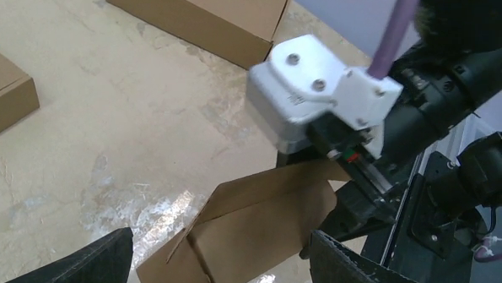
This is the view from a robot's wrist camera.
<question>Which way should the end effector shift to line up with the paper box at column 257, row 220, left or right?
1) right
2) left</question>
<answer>1</answer>
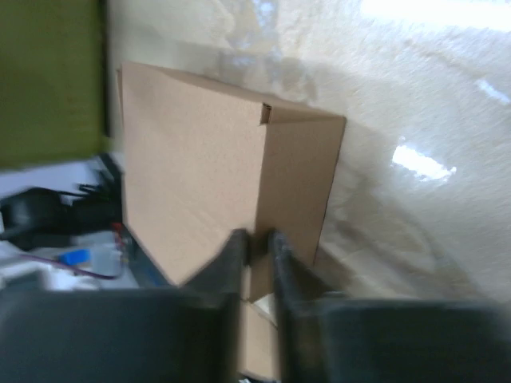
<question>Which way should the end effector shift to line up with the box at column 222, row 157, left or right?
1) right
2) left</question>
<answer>2</answer>
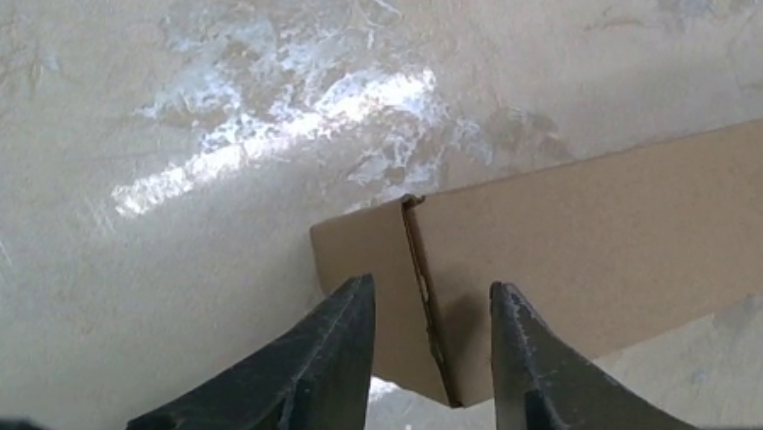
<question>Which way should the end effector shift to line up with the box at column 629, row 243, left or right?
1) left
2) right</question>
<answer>2</answer>
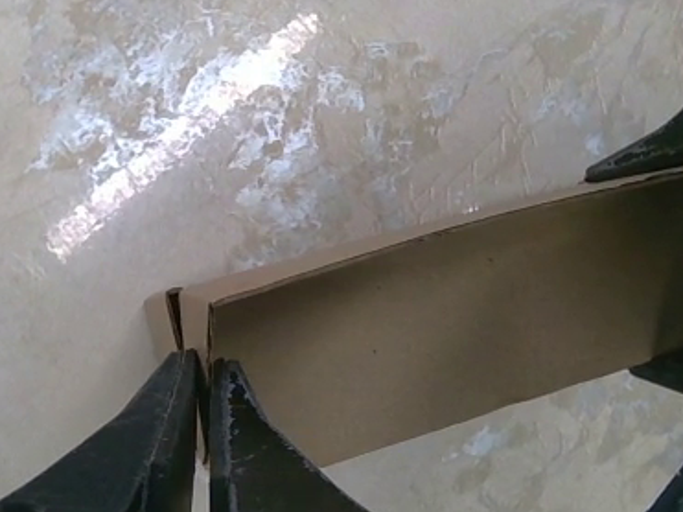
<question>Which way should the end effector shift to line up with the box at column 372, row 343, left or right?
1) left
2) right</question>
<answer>2</answer>
